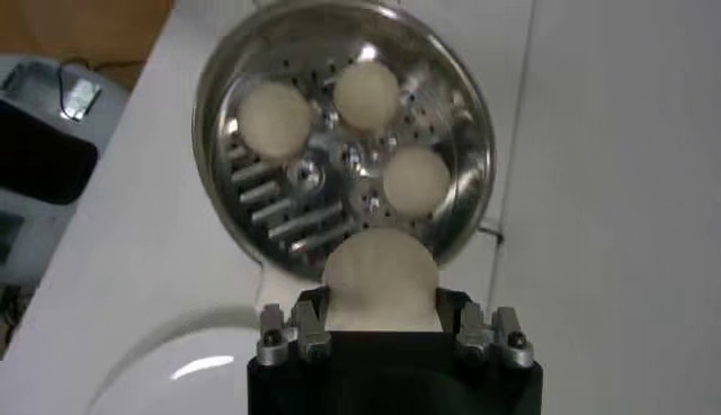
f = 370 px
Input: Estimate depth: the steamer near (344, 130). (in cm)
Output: Its depth is about 42.0 cm.
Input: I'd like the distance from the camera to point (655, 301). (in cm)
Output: About 34.5 cm from the camera.
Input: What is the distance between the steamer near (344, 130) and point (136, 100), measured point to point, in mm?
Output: About 317 mm apart.
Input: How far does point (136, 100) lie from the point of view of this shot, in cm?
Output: Somewhere near 51.3 cm.
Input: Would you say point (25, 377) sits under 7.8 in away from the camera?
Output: no
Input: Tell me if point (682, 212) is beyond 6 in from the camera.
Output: yes
